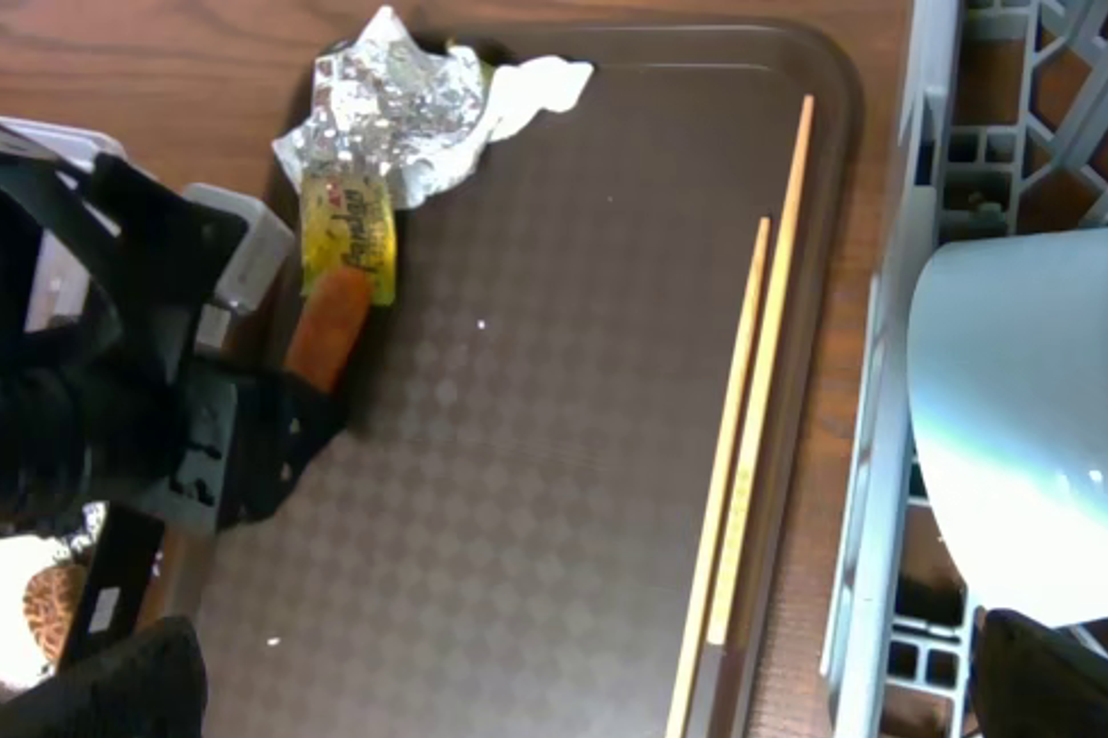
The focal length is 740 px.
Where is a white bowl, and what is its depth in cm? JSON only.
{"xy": [1072, 419], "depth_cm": 17.2}
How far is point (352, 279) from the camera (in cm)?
37.5
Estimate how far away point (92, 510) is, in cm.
42.5
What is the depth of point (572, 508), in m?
0.335
